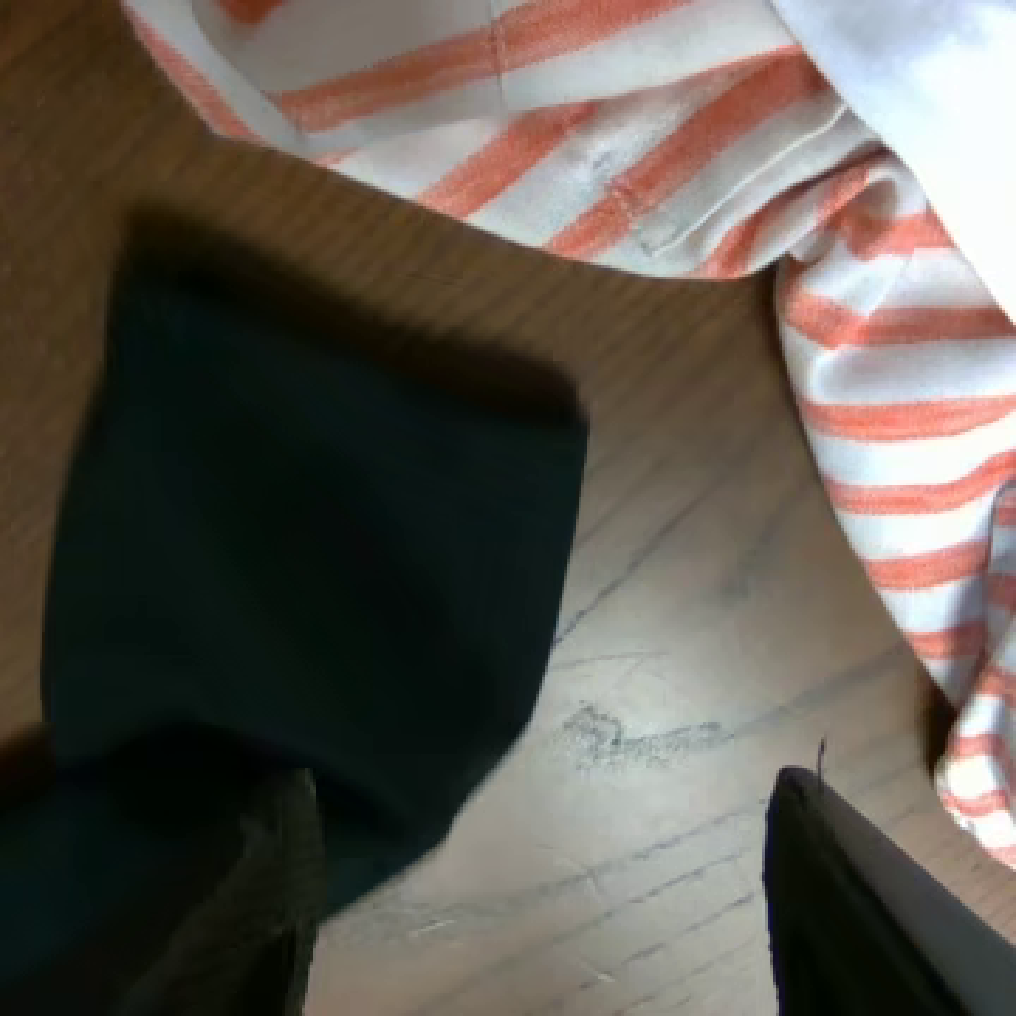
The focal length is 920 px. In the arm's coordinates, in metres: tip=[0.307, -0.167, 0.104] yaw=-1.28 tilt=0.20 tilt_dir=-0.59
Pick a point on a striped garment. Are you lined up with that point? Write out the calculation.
Striped garment: at (619, 128)
Going straight down, the gripper lands at: (466, 509)
Gap right in the image ≈ 0.029 m
Gap up in the image ≈ 0.078 m
Image right, in the arm's axes = (cos(yaw), sin(yaw)) = (cos(-1.28), sin(-1.28)) = (0.287, -0.958)
Image up, in the arm's axes = (-sin(yaw), cos(yaw)) = (0.958, 0.287)
Move = gap right × image right + gap up × image up = 0.029 × (0.287, -0.958) + 0.078 × (0.958, 0.287) = (0.083, -0.005) m
Target = tip + move = (0.307, -0.167) + (0.083, -0.005) = (0.390, -0.172) m
Length of the move = √(0.083² + (-0.005)²) = 0.083 m
Lined up (within 0.02 m)? 0.083 ≥ 0.02, so no
